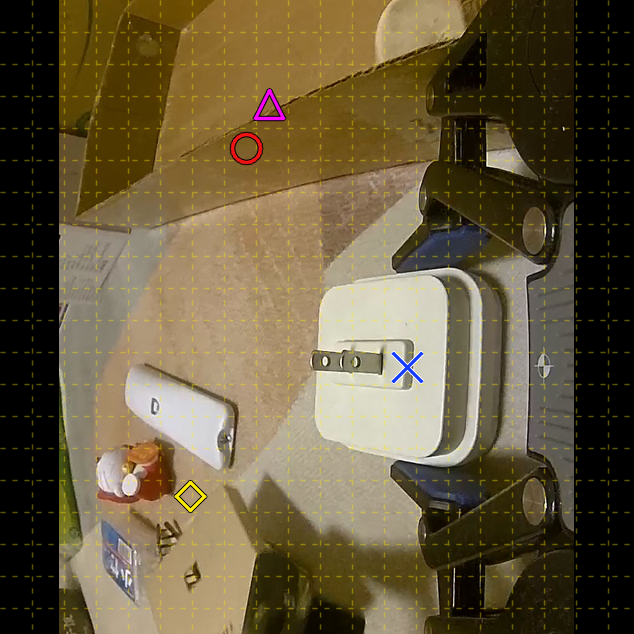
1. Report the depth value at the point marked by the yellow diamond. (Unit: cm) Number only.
28.0
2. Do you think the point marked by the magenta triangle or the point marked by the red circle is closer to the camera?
point marked by the red circle
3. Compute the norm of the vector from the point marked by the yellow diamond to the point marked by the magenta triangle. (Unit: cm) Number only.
25.1
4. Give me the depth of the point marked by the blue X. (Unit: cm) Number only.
11.9
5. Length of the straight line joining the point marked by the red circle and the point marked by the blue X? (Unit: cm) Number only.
10.9
